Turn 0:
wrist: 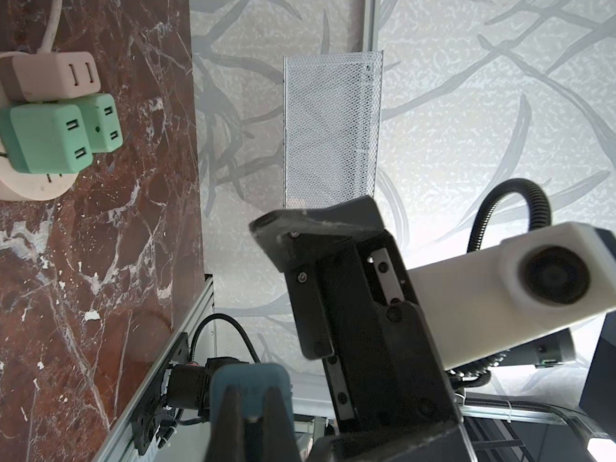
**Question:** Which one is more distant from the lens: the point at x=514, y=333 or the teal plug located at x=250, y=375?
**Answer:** The point at x=514, y=333

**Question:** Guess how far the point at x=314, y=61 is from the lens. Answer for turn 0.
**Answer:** 624 mm

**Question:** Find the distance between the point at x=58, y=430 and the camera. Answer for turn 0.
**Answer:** 278 mm

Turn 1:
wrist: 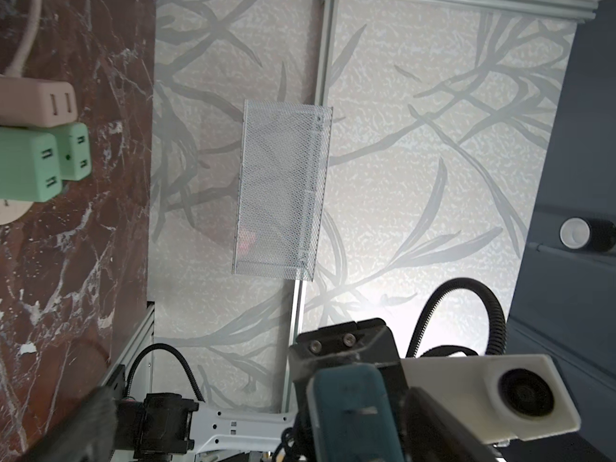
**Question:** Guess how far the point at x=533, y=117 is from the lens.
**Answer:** 844 mm

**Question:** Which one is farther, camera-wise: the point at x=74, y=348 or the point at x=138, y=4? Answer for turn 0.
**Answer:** The point at x=138, y=4

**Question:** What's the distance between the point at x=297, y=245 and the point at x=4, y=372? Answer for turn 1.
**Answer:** 537 mm

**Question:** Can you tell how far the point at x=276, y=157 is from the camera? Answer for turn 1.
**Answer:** 697 mm

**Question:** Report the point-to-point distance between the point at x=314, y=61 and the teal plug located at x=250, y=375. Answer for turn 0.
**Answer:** 639 mm

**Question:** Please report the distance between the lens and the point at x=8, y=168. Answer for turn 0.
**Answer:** 186 mm

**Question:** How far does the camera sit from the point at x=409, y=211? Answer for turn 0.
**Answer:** 776 mm

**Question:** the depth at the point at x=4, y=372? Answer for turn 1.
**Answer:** 255 mm

